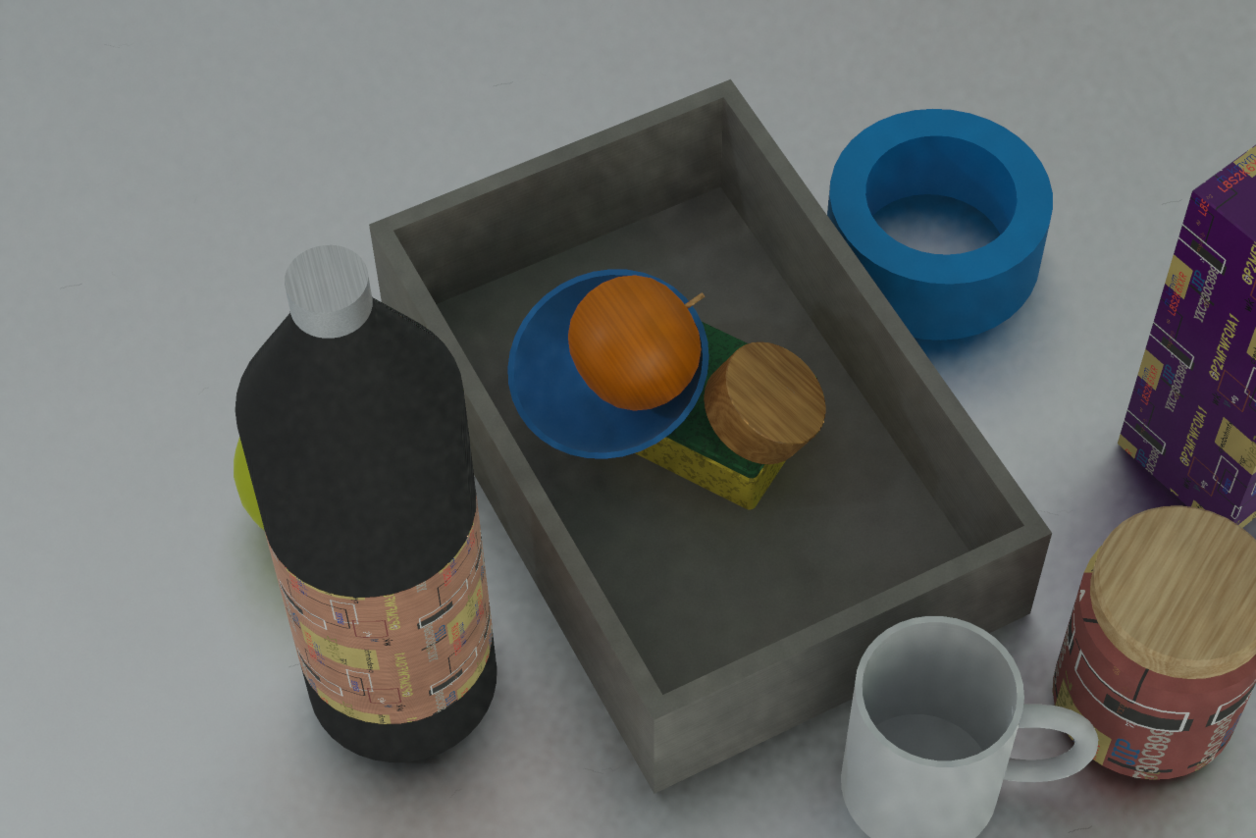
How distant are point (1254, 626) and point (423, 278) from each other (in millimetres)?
447

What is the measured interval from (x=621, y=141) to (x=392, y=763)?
12.99 inches

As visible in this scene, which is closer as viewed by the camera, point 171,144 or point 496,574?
point 496,574

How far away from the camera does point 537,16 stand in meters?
1.35

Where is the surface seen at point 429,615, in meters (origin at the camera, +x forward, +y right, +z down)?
(0.999, -0.082, 0.081)

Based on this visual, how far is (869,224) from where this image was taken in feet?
3.96

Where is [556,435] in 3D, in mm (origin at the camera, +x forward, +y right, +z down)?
(1143, -34, 8)

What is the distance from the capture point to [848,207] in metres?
1.21

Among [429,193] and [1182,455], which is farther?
[429,193]

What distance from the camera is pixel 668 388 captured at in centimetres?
111.3

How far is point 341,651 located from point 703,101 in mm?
363

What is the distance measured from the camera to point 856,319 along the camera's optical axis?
1.17 meters

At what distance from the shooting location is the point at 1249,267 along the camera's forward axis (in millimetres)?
1022

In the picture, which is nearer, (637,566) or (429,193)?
(637,566)

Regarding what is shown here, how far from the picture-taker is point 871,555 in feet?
3.79

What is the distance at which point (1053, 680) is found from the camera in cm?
111.2

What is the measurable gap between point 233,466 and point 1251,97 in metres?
0.58
